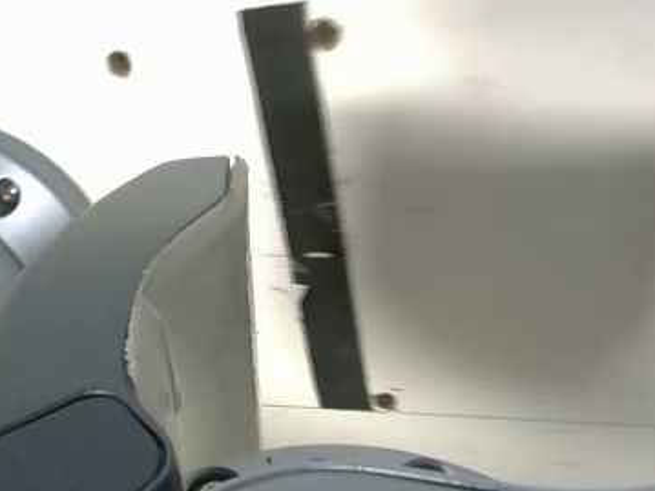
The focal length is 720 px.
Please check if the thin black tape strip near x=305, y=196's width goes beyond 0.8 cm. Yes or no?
Yes.
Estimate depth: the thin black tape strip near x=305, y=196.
22.6 cm.
